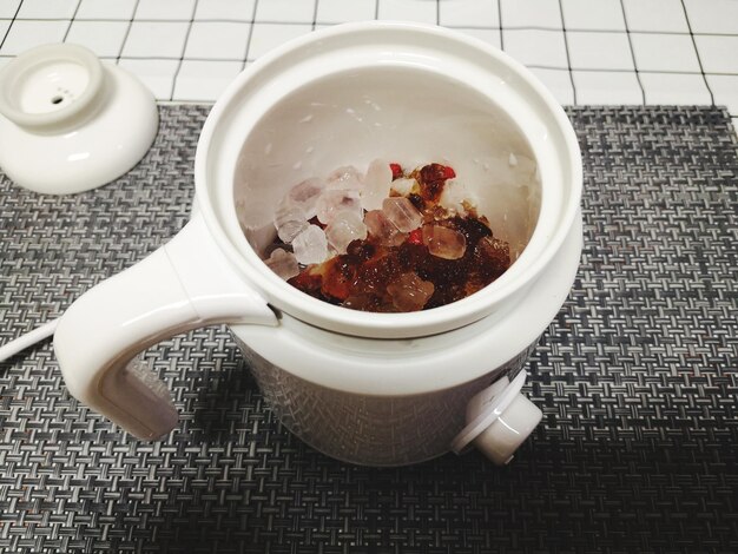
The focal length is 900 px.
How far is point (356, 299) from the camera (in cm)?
32.2
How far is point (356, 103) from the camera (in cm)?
34.8
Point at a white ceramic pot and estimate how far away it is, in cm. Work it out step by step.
Location: (316, 337)
Edges: (104, 411), (564, 114)
Size in pixels = √((564 − 104)² + (411 − 114)²) = 548 px
Physical size ≈ 19.0 cm
Depth = focal length × physical size ÷ size in pixels = 900 × 19.0 ÷ 548 = 31.2 cm
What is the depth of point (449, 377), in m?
0.294
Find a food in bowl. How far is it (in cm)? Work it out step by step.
Location: (386, 238)
Edges: (277, 233), (508, 245)
Size in pixels = √((508 − 277)² + (245 − 233)²) = 231 px
Physical size ≈ 9.1 cm
Depth = focal length × physical size ÷ size in pixels = 900 × 9.1 ÷ 231 = 35.5 cm
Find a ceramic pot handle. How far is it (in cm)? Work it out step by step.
Location: (149, 322)
Edges: (78, 397), (222, 256)
Size in pixels = √((222 − 78)² + (397 − 256)²) = 202 px
Physical size ≈ 6.3 cm
Depth = focal length × physical size ÷ size in pixels = 900 × 6.3 ÷ 202 = 28.1 cm
